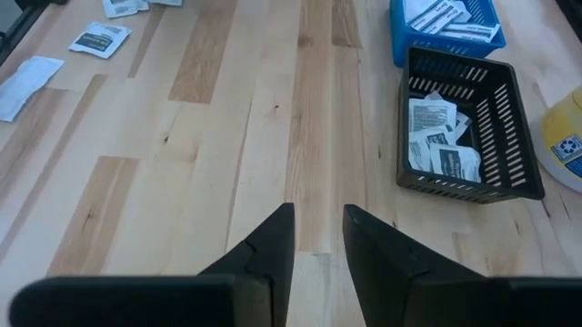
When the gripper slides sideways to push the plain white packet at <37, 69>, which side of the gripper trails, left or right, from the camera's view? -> right
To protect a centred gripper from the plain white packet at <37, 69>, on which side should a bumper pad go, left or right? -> left
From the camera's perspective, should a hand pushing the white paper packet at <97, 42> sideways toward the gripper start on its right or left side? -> left
